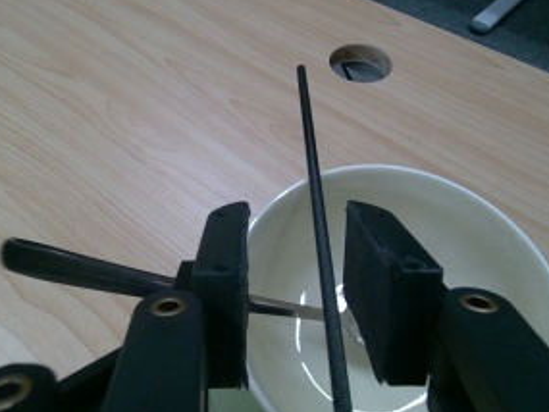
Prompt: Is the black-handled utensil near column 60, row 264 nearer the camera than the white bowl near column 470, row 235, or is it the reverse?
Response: the black-handled utensil

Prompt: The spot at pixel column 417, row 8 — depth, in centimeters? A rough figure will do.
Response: 154 cm

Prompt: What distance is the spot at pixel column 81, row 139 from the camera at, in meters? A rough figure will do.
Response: 0.29 m

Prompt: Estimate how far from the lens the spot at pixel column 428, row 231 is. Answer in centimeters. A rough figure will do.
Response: 19 cm

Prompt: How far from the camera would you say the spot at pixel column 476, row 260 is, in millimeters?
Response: 184 mm

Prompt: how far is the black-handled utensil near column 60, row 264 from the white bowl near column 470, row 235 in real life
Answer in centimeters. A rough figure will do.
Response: 16 cm

